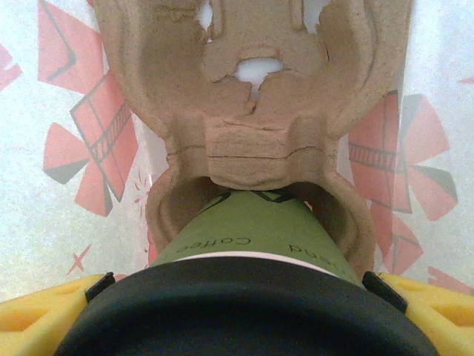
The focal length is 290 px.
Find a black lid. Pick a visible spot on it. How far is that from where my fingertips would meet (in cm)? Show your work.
Where the fingertips would meet: pixel (238, 288), depth ~ 9.3 cm
Black lid: pixel (219, 305), depth ~ 5.1 cm
Ahead = object depth - fingertip depth = 5.1 - 9.3 = -4.2 cm
Right of the fingertips ~ -0.4 cm
Down from the fingertips ~ -1.3 cm
Straight-line distance = sqrt(ahead**2 + right**2 + down**2) = sqrt((-4.2)**2 + (-0.4)**2 + (-1.3)**2) = 4.4 cm
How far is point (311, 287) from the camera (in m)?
0.052
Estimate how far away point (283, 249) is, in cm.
6.7
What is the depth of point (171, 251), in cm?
7.5
